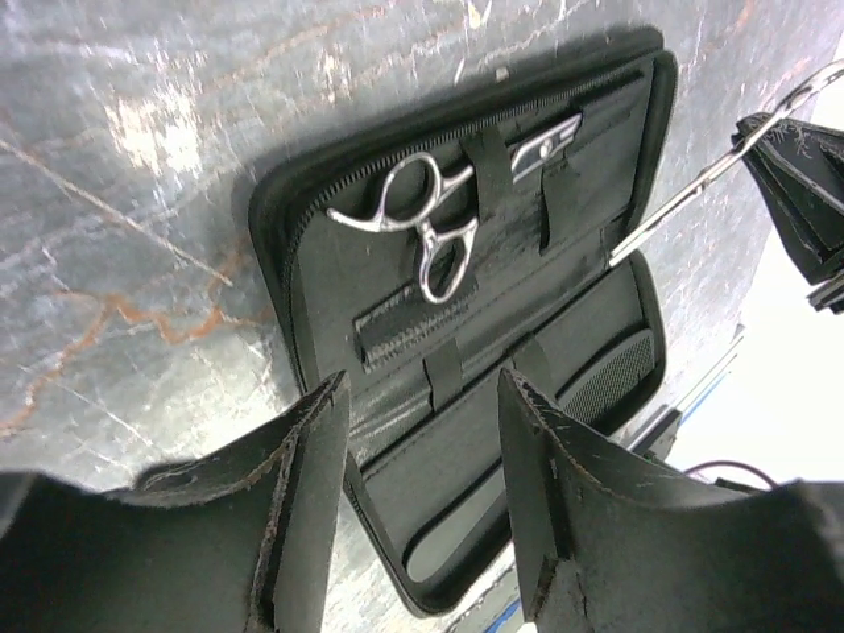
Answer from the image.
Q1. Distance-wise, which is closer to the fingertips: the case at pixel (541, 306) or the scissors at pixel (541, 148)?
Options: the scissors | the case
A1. the scissors

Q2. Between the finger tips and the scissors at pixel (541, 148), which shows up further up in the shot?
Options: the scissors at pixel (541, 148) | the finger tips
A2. the scissors at pixel (541, 148)

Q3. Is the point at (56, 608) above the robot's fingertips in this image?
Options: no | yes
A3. no

